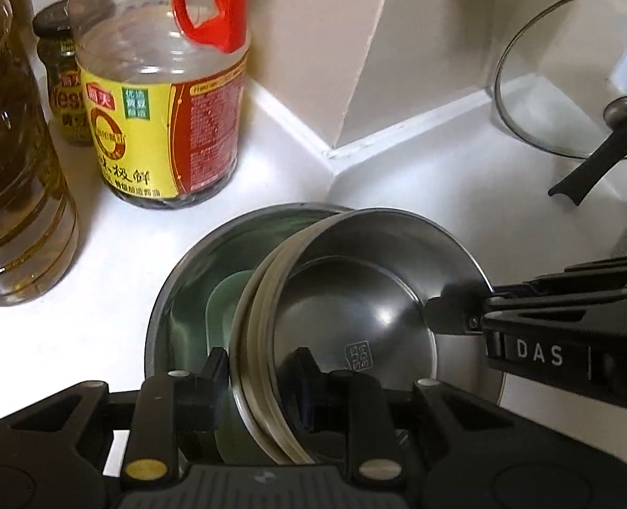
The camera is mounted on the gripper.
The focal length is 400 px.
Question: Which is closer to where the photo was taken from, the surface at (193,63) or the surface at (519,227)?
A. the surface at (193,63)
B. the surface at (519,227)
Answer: A.

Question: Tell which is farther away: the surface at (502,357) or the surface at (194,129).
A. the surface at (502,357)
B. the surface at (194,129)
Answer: B.

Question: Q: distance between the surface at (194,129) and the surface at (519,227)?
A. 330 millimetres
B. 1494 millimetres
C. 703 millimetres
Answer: A.

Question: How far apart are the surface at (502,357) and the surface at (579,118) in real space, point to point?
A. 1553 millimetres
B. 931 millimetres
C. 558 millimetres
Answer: C.

